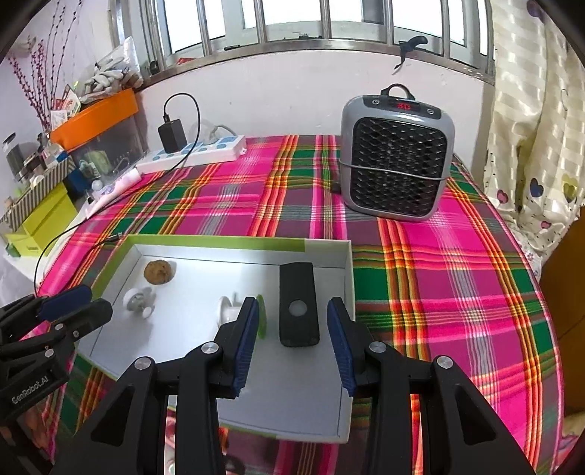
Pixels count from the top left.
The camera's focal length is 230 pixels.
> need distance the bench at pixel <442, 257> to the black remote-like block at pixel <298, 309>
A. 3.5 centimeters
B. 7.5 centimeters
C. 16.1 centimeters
C
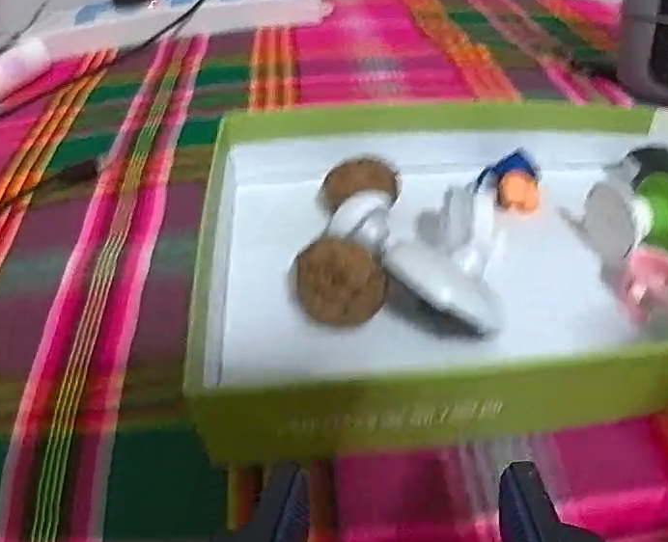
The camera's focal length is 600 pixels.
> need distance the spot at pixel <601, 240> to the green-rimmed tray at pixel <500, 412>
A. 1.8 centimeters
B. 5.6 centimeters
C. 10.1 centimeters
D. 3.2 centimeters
C
